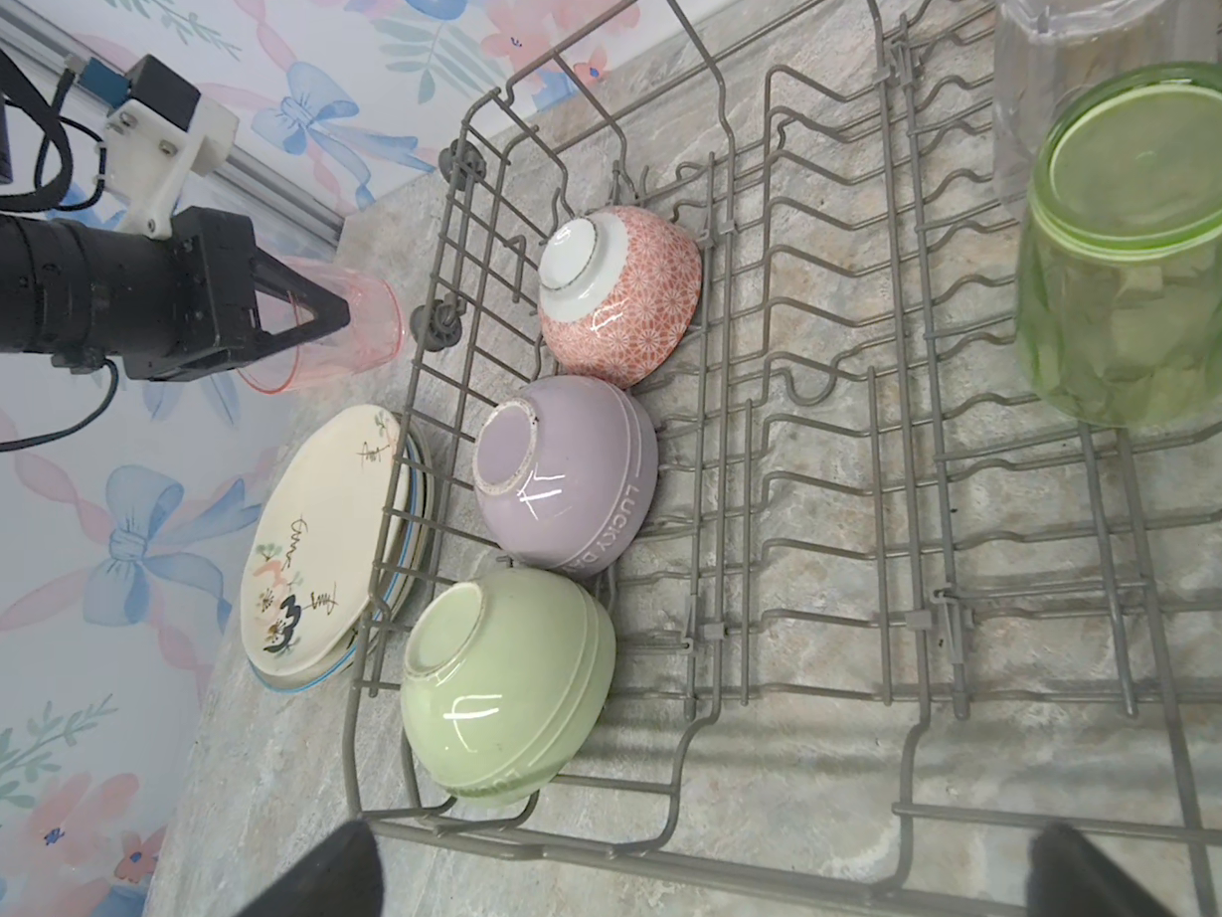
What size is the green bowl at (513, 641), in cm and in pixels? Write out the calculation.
Physical span ≈ 10.1 cm
Opposite edges: (427, 607), (577, 749)
Apparent span = √((577 − 427)² + (749 − 607)²) = 207 px
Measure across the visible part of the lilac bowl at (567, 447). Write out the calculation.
Physical span ≈ 10.0 cm
Opposite edges: (475, 447), (650, 496)
Apparent span = √((650 − 475)² + (496 − 447)²) = 182 px
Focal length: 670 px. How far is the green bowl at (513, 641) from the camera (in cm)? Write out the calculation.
Distance from the camera = focal length × physical span ÷ apparent span = 670 × 10.1 ÷ 207 = 32.7 cm
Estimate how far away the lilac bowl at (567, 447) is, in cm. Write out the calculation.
Distance from the camera = focal length × physical span ÷ apparent span = 670 × 10.0 ÷ 182 = 36.8 cm
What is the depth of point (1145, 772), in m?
0.233
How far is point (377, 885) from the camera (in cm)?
9.0
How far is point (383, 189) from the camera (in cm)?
76.1
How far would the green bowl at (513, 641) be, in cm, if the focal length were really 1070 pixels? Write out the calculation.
Distance from the camera = focal length × physical span ÷ apparent span = 1070 × 10.1 ÷ 207 = 52.2 cm
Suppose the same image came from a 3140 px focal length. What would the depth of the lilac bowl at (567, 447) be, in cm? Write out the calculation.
Distance from the camera = focal length × physical span ÷ apparent span = 3140 × 10.0 ÷ 182 = 172.5 cm
